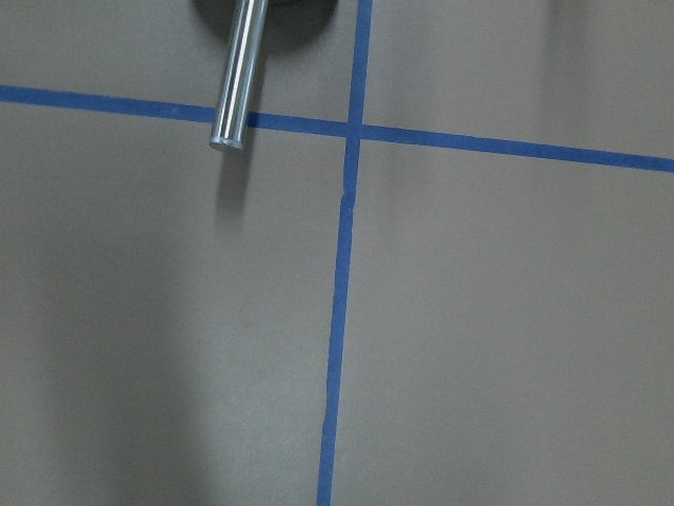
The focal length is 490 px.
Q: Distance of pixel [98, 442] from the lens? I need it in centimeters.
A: Its depth is about 32.1 centimeters.
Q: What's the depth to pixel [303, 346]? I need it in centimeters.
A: About 33.7 centimeters from the camera.
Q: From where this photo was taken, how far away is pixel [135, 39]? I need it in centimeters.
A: It's roughly 30.8 centimeters from the lens.
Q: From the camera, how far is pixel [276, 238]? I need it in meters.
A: Close to 0.329 meters.
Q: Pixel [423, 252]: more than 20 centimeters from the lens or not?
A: Yes
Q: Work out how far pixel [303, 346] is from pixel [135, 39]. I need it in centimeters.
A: Looks like 22.7 centimeters.
